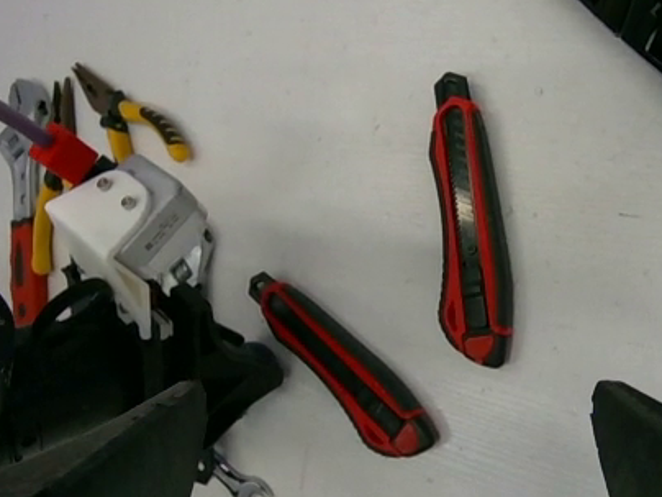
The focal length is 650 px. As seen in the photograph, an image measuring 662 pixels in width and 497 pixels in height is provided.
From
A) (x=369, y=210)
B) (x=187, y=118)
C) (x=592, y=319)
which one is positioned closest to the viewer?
(x=592, y=319)

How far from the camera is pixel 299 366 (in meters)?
0.416

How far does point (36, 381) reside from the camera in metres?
0.287

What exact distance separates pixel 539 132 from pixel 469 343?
0.117 metres

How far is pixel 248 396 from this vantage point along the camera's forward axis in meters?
0.387

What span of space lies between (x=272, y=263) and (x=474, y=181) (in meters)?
0.156

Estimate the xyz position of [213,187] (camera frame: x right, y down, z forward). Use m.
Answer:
(-0.082, -0.042, 0.471)

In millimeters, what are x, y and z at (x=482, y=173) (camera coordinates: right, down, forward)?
(80, -40, 337)

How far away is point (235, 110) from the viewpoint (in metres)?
0.464

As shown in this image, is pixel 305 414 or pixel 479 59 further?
pixel 305 414

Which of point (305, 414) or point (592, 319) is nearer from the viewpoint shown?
point (592, 319)

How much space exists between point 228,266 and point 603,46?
27.5 cm

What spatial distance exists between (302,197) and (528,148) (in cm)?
15.2

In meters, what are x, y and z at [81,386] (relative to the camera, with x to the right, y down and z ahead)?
(-0.111, 0.062, 0.297)

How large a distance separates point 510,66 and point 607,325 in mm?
148

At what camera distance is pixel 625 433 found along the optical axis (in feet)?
0.391

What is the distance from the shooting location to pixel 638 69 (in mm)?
306

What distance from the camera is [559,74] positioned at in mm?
330

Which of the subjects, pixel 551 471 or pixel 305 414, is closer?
pixel 551 471

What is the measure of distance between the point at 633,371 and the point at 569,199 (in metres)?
0.092

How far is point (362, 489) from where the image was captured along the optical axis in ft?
1.253

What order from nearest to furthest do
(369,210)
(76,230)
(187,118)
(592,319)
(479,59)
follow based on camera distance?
(76,230) → (592,319) → (479,59) → (369,210) → (187,118)

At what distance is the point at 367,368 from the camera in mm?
369
